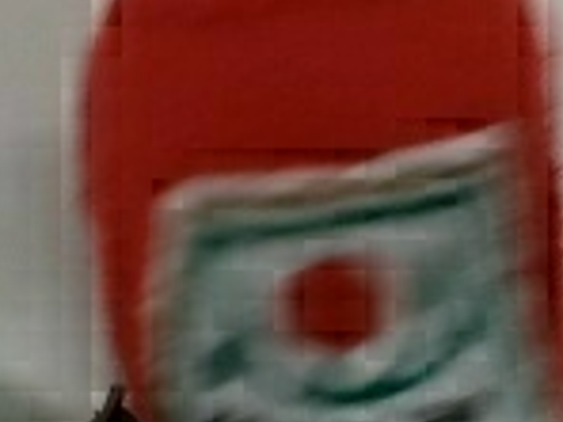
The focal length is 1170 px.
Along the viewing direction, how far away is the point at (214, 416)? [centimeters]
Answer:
roughly 15.2 centimeters
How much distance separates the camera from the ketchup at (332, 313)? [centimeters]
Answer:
roughly 14.9 centimeters
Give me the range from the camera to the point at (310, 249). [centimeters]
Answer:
roughly 14.8 centimeters
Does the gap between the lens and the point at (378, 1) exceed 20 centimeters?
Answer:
no
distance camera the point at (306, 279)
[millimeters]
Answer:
roughly 148 millimeters
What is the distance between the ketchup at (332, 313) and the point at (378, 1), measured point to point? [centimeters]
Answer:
roughly 4.0 centimeters
